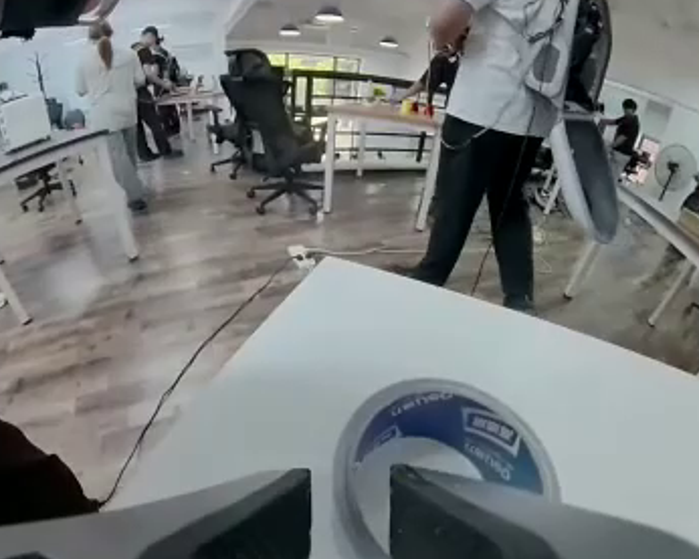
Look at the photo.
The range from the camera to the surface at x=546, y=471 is 0.09 m.
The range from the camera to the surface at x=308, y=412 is 0.16 m.
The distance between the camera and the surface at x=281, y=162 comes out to 2.08 m.
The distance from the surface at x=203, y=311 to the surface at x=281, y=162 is 1.24 m.
